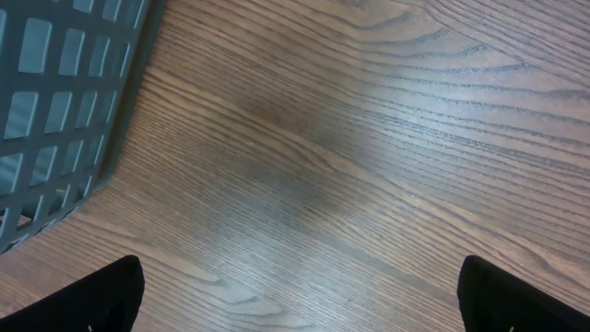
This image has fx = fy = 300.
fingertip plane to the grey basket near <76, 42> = 10.7 centimetres.
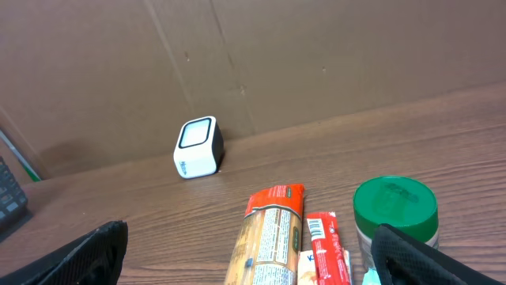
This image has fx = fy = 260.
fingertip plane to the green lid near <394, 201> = 10.9 centimetres.
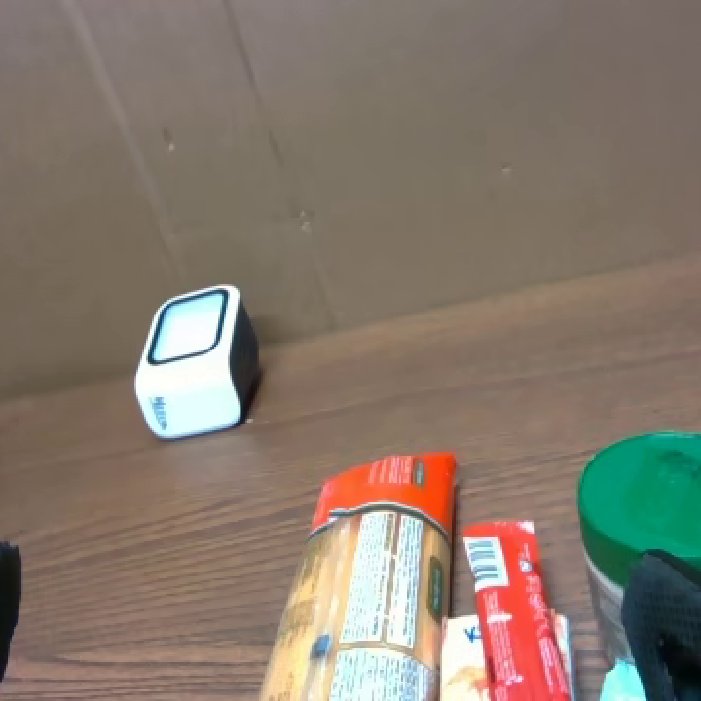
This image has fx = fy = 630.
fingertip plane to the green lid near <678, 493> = 10.9 centimetres.
